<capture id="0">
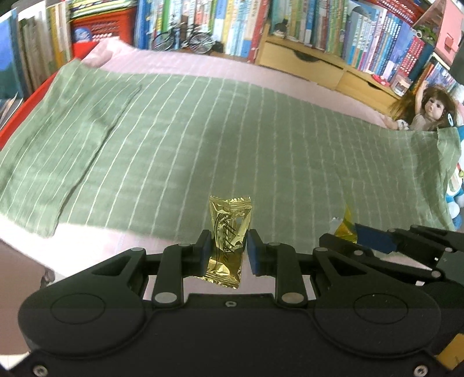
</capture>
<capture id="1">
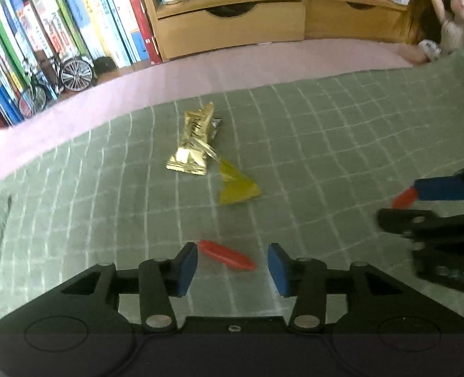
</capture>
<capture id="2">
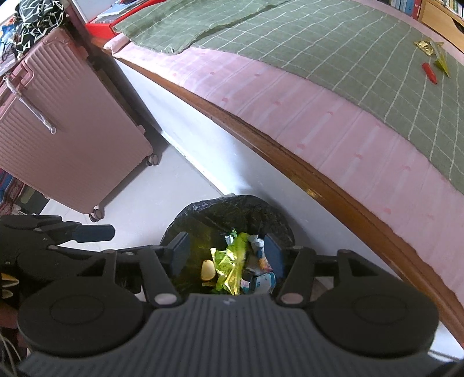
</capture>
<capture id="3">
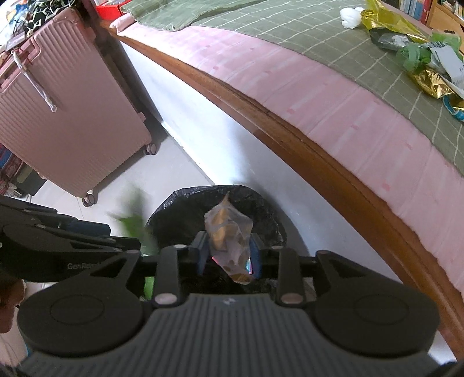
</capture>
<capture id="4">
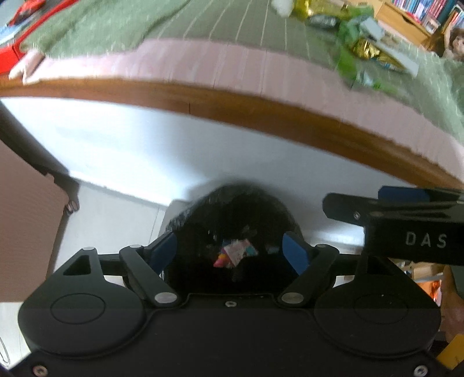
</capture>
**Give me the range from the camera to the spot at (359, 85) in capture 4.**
It's about 21.1 cm away.

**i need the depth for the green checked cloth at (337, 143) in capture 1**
About 23.1 cm from the camera.

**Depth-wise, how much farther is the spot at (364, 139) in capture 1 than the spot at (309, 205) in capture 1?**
3.2 cm.

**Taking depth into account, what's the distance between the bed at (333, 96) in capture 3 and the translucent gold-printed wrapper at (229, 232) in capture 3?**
Roughly 13.5 cm in a straight line.

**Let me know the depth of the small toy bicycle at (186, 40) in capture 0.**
Depth: 50.6 cm.

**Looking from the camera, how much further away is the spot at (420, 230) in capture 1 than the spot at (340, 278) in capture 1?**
Roughly 2.6 cm farther from the camera.

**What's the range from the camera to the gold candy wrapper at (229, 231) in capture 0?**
16.2 cm from the camera.

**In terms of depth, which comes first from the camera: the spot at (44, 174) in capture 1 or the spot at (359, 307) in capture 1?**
The spot at (359, 307) in capture 1 sits closer.

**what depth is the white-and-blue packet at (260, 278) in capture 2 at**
Roughly 46.7 cm from the viewpoint.

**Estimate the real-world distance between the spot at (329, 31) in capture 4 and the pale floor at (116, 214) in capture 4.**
Around 85.7 cm, point to point.

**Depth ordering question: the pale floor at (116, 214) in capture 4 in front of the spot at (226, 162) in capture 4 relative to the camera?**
No

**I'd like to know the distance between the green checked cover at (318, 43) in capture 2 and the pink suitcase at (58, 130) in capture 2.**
Around 77.0 cm, point to point.

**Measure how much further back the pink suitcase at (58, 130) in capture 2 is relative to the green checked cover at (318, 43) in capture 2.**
Looks like 33.2 cm.

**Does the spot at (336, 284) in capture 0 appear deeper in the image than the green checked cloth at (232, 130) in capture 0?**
No

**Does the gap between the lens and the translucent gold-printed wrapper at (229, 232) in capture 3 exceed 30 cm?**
No

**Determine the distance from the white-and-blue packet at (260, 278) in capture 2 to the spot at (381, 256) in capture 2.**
36.7 cm or so.

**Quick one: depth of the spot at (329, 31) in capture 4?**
Somewhere near 26.3 cm.

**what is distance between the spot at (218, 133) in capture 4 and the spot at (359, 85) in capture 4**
Close to 20.3 cm.

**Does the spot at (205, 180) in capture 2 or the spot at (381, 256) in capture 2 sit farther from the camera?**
It's the spot at (205, 180) in capture 2.

